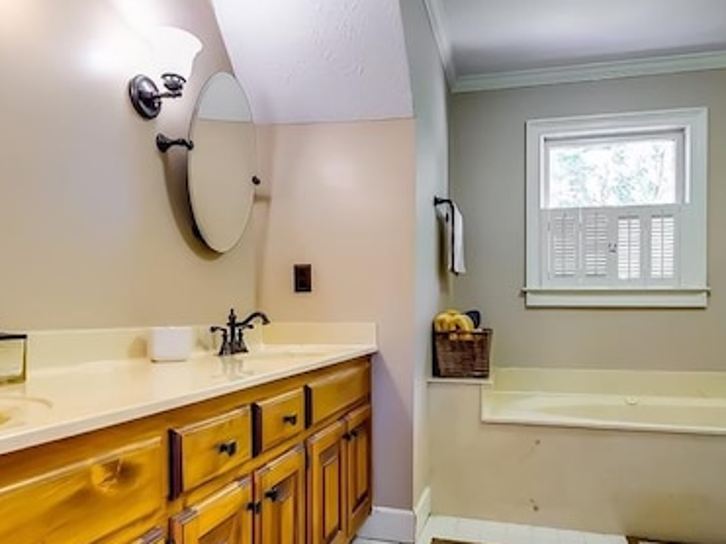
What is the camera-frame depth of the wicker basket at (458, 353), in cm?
258.2
